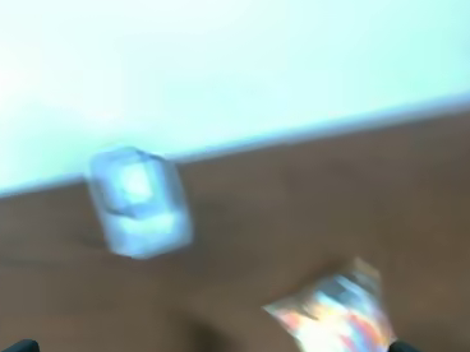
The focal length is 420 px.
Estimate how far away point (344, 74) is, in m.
0.620
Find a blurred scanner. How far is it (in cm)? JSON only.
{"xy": [137, 202], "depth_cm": 53.5}
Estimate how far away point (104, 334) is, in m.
0.503
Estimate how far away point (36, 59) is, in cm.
45.8
